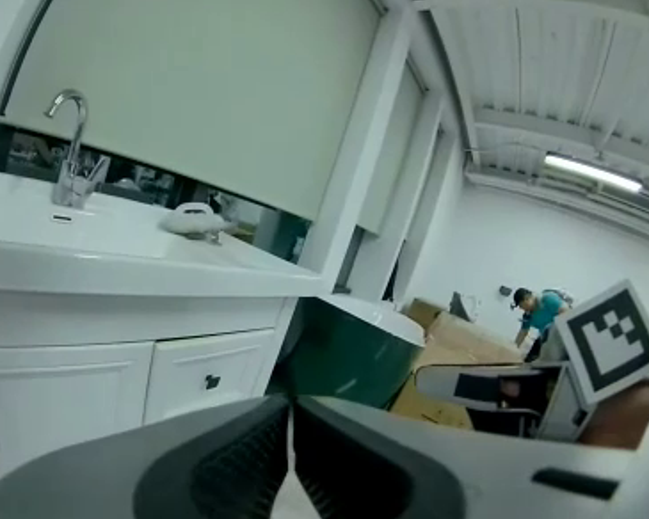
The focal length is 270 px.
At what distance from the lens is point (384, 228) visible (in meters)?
2.54

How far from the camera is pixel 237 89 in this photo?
996 mm

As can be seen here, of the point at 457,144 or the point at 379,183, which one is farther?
the point at 457,144

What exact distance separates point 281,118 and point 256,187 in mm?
374

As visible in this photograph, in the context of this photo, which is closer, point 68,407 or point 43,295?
point 43,295

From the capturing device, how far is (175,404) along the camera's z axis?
444mm

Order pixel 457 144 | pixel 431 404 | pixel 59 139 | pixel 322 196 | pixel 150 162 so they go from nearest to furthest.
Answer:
pixel 59 139 → pixel 150 162 → pixel 431 404 → pixel 322 196 → pixel 457 144

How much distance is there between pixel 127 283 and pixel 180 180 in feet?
3.05

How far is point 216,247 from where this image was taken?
0.69 metres

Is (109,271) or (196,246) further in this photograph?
(196,246)

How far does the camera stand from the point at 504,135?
123.01 inches

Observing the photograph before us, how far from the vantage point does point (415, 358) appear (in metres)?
1.09

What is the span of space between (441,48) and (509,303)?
3564 millimetres

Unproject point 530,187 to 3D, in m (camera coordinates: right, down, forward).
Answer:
(3.102, -1.067, 3.530)

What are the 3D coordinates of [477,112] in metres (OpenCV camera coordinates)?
(1.881, -1.755, 2.863)

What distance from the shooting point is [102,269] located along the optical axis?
252 millimetres

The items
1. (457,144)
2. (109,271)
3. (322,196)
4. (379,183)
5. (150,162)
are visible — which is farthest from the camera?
(457,144)

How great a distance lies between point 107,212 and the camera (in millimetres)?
541

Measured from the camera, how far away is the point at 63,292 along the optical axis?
221mm

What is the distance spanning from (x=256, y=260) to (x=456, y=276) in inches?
166.81

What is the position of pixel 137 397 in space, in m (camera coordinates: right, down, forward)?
(-0.324, 0.247, 0.374)

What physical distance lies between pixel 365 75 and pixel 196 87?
1.24 meters

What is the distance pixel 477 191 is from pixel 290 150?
3951mm
